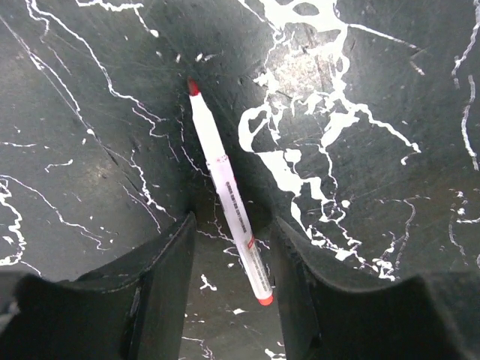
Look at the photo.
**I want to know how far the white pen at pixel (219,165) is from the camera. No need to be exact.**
5 inches.

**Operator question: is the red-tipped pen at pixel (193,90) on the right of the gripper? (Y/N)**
N.

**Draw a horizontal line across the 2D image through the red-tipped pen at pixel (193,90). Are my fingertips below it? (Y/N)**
Y.

